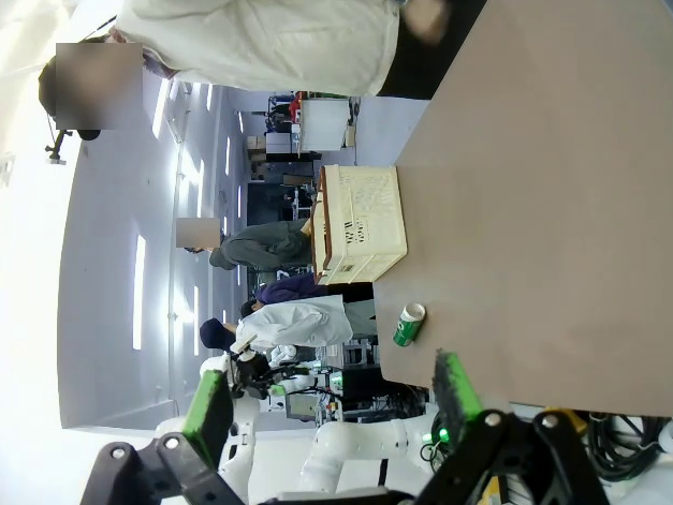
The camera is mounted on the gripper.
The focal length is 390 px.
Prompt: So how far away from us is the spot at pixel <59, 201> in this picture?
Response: 204 centimetres

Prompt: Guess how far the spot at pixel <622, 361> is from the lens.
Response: 30 centimetres

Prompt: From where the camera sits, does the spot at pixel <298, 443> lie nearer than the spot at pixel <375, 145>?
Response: Yes

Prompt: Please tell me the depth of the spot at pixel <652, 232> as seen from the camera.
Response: 27 centimetres

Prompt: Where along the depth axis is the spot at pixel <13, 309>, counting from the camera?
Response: 178 centimetres

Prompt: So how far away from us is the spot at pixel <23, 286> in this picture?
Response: 184 centimetres

